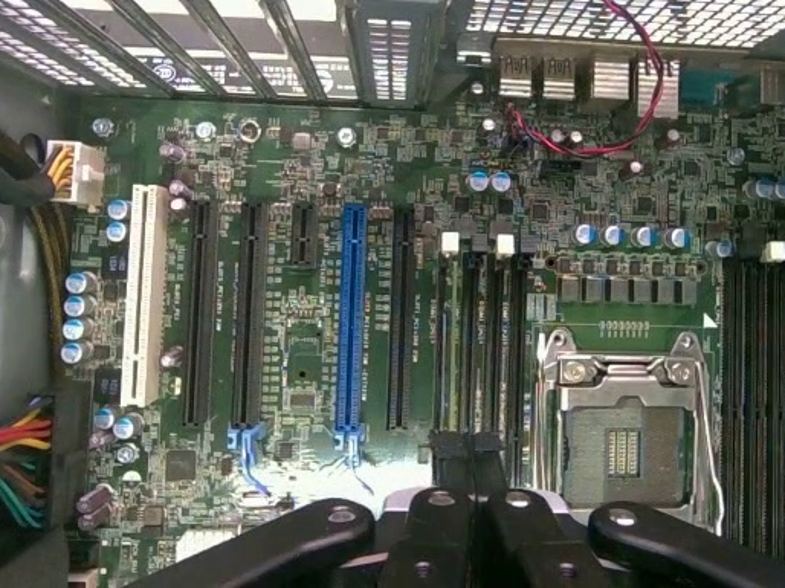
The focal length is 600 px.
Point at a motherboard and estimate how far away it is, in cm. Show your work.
Position in the image: (371, 275)
Edge pixels: (83, 342), (722, 323)
Apparent span = sqrt((722 - 83)**2 + (342 - 323)**2) = 639 px
Actual span ~ 26.7 cm
Distance = focal length * actual span / apparent span = 600 * 26.7 / 639 = 25.1 cm
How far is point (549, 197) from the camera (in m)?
0.258
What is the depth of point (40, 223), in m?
0.229
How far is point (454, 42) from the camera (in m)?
0.231
